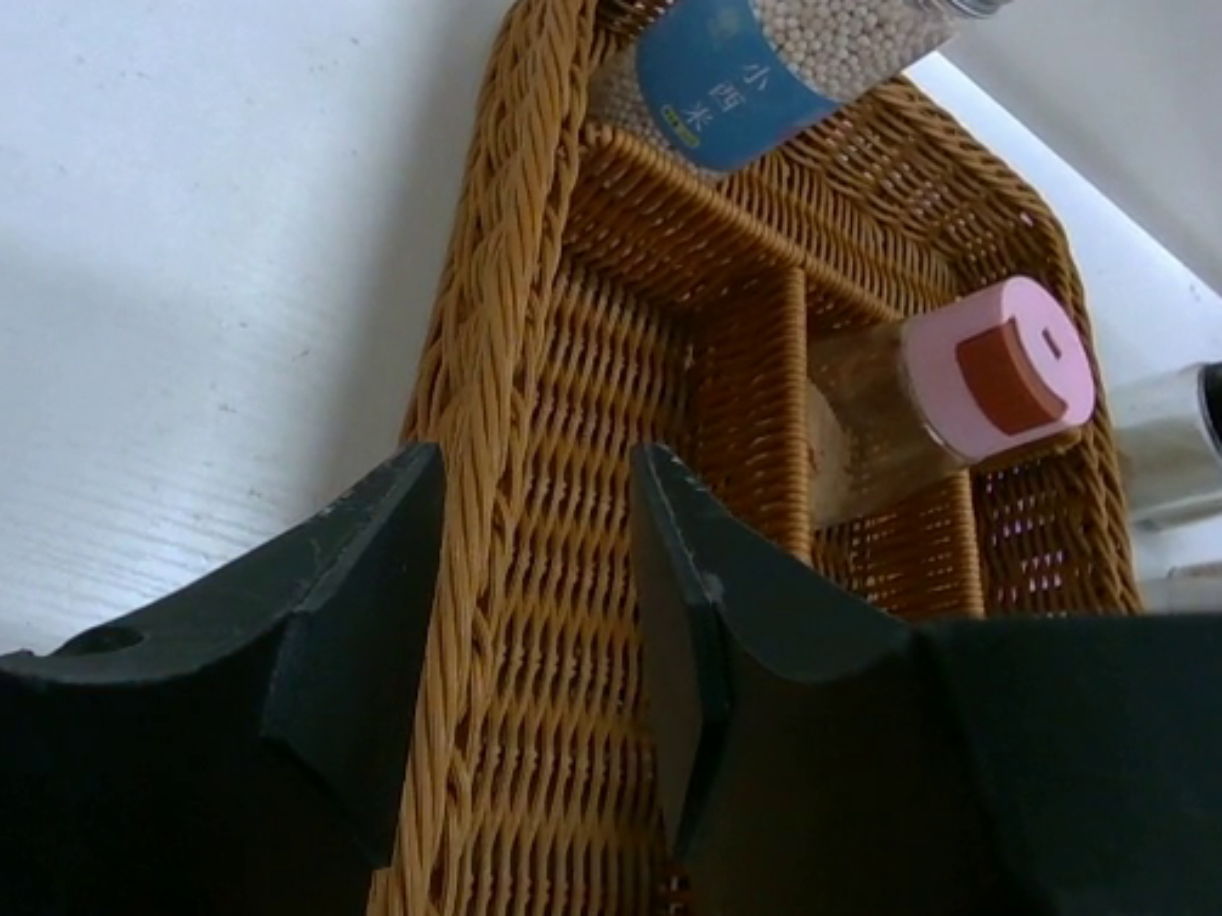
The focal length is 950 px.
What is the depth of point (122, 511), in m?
0.22
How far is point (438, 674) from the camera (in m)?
0.19
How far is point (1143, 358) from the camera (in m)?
0.62
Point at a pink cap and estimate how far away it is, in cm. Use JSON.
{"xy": [999, 368], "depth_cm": 26.3}
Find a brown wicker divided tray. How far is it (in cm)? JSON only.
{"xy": [625, 302], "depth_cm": 33.4}
